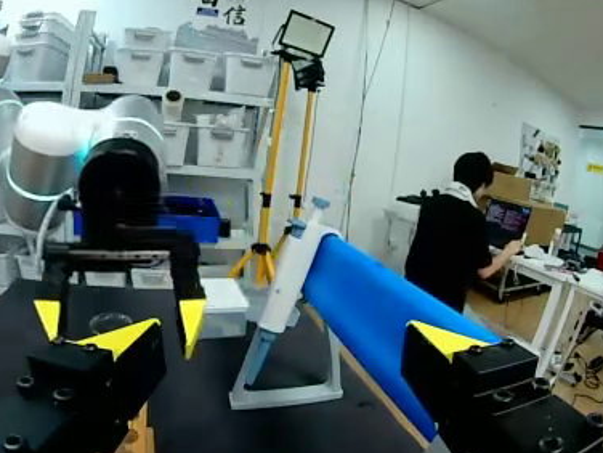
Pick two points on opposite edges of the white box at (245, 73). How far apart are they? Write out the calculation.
True size ≈ 26.2 cm
Edge pixels: (226, 72), (273, 76)
Apparent size = √((273 − 226)² + (76 − 72)²) = 47 px
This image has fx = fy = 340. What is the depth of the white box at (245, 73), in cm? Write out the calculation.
Depth = focal length × true size ÷ apparent size = 340 × 26.2 ÷ 47 = 189.5 cm
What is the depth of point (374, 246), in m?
2.896
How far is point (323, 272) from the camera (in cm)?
31.3
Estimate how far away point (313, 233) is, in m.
0.325
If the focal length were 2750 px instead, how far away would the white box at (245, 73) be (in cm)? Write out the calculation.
Depth = focal length × true size ÷ apparent size = 2750 × 26.2 ÷ 47 = 1533.0 cm
